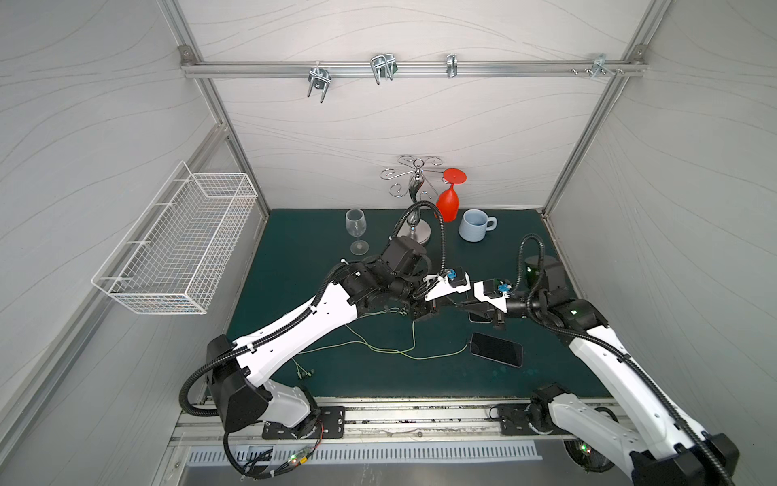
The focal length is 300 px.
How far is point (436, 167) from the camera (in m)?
0.978
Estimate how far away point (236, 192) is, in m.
0.725
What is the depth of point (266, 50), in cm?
80.1
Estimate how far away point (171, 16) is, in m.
0.727
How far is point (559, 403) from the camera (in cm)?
62.9
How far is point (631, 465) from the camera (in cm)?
46.3
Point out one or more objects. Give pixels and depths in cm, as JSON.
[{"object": "black phone purple frame", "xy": [479, 346], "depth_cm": 88.2}, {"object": "red plastic goblet", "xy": [447, 202], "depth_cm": 98.6}, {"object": "metal hook small", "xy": [451, 67], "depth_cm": 79.9}, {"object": "aluminium top rail", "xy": [192, 69], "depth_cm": 78.9}, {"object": "white wire basket", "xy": [176, 257], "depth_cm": 69.7}, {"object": "white vent strip", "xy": [194, 452], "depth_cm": 71.3}]
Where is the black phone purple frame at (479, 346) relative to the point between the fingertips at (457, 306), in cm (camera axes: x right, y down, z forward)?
10.4, 16.2, 19.6
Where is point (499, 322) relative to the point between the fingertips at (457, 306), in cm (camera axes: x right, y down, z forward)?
7.1, 1.5, -7.5
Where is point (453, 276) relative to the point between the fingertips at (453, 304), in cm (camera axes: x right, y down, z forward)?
-2.1, -7.9, -11.3
